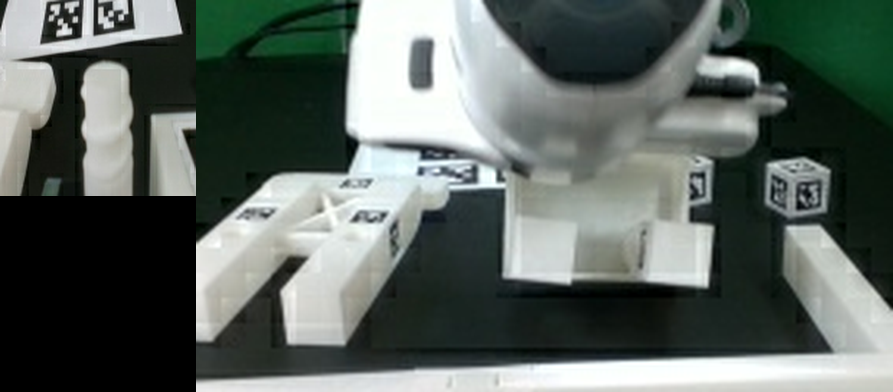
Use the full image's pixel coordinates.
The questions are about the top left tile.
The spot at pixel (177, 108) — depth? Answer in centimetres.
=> approximately 20 centimetres
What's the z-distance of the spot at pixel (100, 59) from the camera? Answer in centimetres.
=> approximately 24 centimetres
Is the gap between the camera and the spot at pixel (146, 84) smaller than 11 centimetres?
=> no
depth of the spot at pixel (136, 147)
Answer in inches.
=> approximately 8 inches
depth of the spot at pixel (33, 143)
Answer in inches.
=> approximately 8 inches
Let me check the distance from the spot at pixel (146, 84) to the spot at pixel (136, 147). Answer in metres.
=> approximately 0.04 metres
